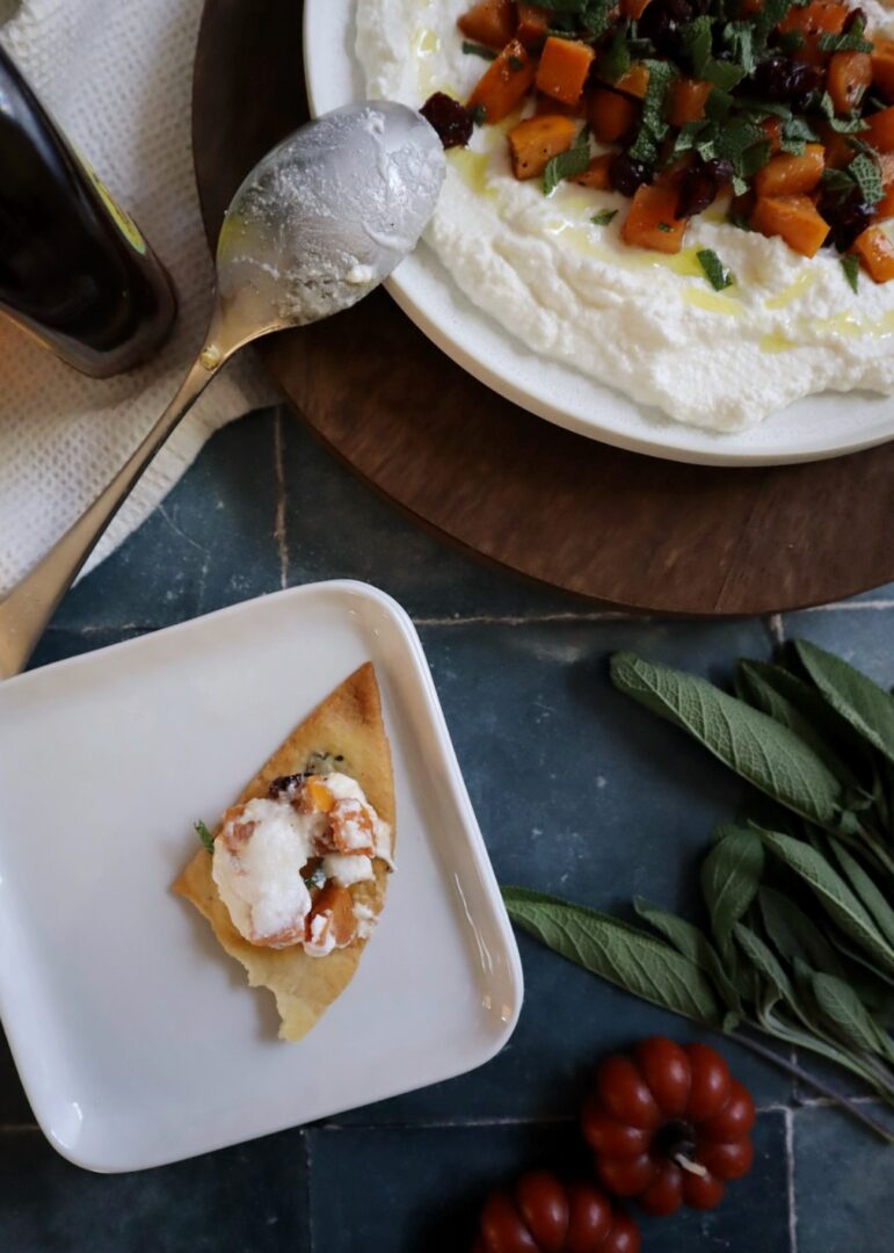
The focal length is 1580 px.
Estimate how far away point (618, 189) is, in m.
0.390
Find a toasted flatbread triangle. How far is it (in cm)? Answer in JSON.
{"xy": [295, 755], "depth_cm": 41.1}
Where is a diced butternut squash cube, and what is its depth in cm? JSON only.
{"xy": [503, 81], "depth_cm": 38.6}
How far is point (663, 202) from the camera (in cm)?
38.8
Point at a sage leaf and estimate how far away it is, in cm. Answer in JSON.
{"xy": [736, 736], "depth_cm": 43.1}
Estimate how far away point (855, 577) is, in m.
0.410
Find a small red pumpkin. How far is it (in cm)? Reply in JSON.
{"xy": [669, 1125], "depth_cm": 43.3}
